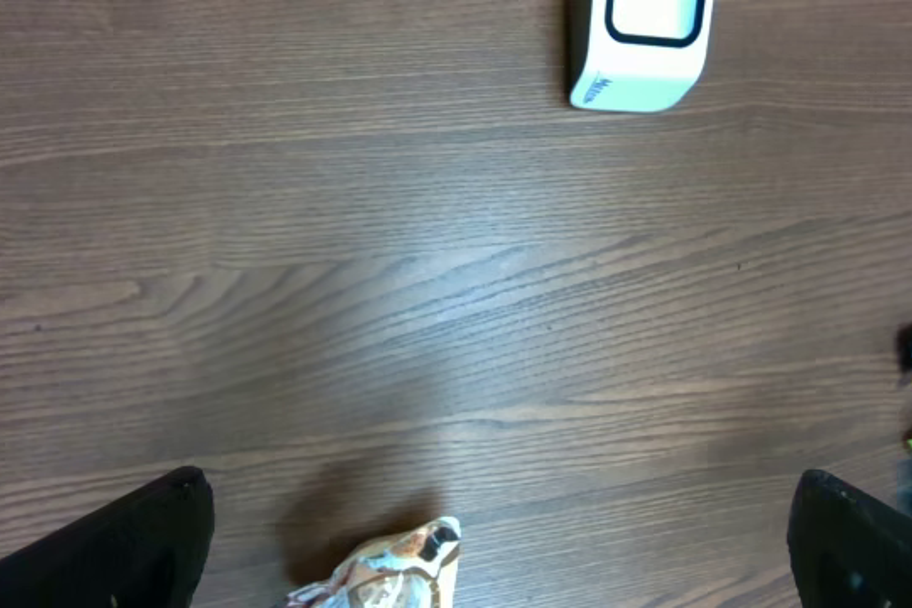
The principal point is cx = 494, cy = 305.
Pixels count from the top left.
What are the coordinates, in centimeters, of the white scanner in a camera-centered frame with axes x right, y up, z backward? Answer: (10.0, 18.5, -37.8)
